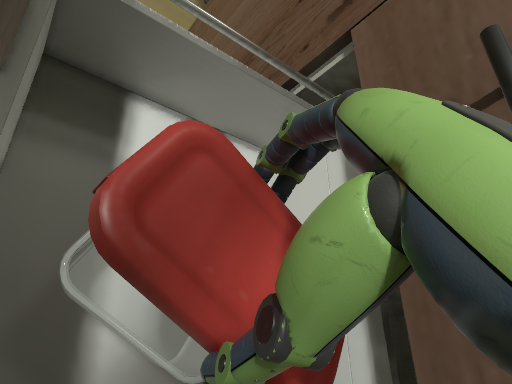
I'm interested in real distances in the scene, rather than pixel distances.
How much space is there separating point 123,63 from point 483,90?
347mm

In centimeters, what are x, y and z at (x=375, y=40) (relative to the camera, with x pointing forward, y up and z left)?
(34.4, 15.9, -12.6)

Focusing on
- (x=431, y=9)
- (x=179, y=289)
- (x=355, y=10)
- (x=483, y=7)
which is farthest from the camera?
(x=355, y=10)

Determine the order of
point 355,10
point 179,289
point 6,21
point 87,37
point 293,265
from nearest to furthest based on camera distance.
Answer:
point 293,265
point 179,289
point 6,21
point 87,37
point 355,10

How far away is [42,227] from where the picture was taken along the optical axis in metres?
0.296

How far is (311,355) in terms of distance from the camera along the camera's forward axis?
9.9 centimetres

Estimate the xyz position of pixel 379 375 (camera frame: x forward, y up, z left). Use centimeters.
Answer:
(29.9, -16.8, -11.3)

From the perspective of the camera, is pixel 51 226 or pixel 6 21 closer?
pixel 6 21

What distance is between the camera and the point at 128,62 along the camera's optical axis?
14.34 inches

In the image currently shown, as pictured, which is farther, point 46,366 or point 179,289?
point 46,366

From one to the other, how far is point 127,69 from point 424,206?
1.261 ft

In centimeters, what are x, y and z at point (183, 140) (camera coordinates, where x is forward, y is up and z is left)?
(17.6, 2.8, 3.9)

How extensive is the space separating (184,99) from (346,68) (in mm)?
212

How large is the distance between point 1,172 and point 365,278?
0.331m

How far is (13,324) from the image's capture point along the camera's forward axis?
10.28 inches

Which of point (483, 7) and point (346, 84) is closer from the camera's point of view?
point (483, 7)

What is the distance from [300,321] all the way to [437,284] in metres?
0.043

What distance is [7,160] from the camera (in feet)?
0.974

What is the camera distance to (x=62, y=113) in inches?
13.49

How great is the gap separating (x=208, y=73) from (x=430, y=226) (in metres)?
0.359

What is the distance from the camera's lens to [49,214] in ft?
0.995

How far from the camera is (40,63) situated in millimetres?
346

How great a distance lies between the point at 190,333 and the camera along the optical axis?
156mm
